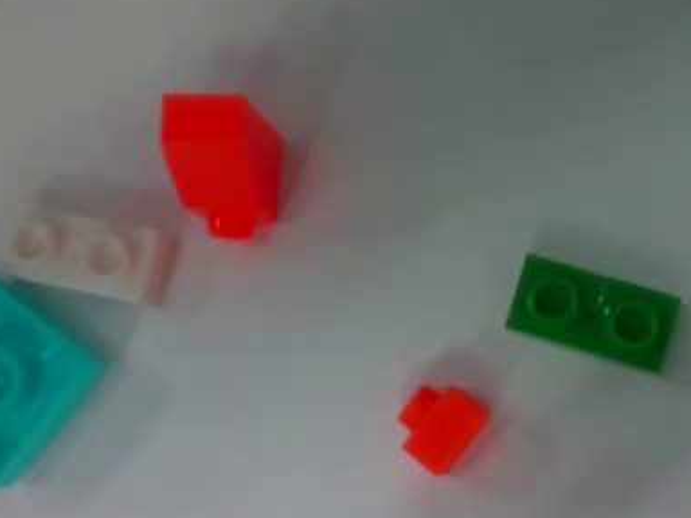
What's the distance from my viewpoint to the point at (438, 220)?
227mm

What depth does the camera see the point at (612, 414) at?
216mm

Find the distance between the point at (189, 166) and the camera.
212mm

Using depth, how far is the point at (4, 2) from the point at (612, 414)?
160mm

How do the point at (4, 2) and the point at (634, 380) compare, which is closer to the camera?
The point at (634, 380)

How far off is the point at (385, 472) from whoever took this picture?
221mm

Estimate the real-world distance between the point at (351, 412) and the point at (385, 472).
14mm

